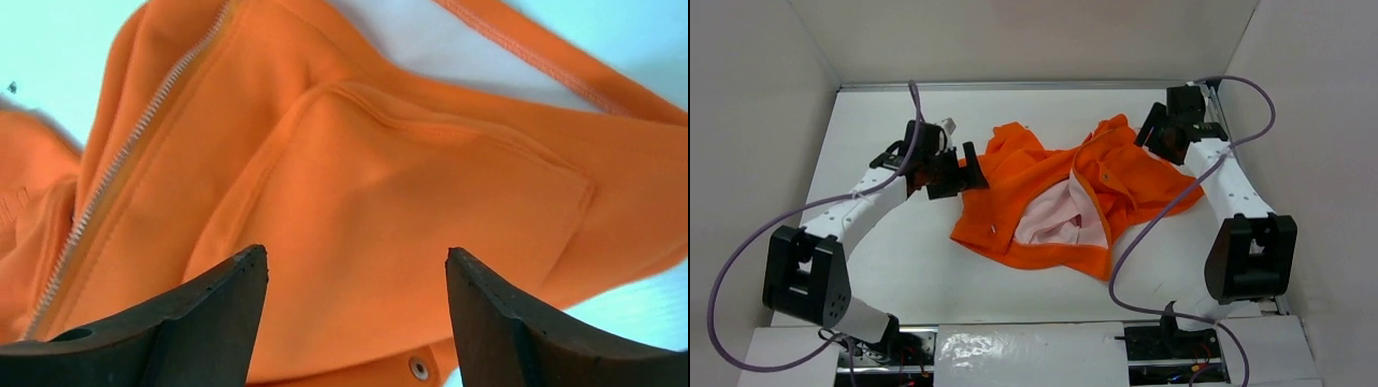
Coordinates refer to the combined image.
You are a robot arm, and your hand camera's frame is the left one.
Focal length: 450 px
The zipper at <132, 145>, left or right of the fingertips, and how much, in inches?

4.1 in left

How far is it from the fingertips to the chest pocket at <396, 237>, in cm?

6.8 cm

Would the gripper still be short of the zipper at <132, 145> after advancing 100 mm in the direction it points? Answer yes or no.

no

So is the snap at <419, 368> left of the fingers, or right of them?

right

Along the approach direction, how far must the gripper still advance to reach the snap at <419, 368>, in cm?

1.1 cm

